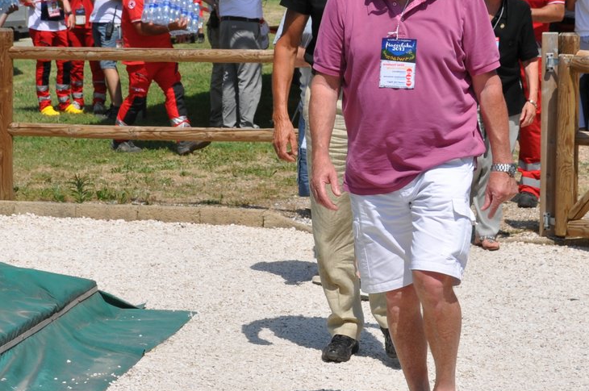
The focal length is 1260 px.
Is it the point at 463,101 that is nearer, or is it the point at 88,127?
the point at 463,101

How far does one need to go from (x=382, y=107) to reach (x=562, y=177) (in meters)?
4.05

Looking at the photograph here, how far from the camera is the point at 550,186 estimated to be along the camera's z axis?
8344 mm

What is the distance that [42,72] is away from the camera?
13130mm

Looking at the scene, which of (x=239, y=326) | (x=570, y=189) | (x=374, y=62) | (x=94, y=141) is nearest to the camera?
(x=374, y=62)

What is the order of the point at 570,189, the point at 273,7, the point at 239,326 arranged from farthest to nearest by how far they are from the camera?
the point at 273,7
the point at 570,189
the point at 239,326

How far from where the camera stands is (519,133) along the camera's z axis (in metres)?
9.09

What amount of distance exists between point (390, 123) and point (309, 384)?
152 centimetres

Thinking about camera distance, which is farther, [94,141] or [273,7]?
[273,7]

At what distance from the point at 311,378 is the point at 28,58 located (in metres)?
4.54

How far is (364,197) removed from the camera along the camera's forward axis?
178 inches

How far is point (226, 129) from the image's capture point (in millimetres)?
8890

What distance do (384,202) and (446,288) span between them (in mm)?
370

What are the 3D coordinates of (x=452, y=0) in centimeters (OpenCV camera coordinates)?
(56, -70, 446)

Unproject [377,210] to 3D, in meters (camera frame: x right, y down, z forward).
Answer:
(0.29, 0.05, 4.50)

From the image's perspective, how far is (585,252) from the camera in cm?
813

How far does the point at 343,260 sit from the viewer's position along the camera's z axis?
572 centimetres

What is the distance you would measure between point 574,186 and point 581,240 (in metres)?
0.38

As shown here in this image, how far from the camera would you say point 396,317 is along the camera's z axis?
4576mm

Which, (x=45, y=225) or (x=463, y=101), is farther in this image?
(x=45, y=225)

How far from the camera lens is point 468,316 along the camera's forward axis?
658 centimetres

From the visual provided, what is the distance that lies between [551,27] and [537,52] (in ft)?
19.0

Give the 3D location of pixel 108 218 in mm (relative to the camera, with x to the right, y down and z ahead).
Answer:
(-1306, 157, 8837)
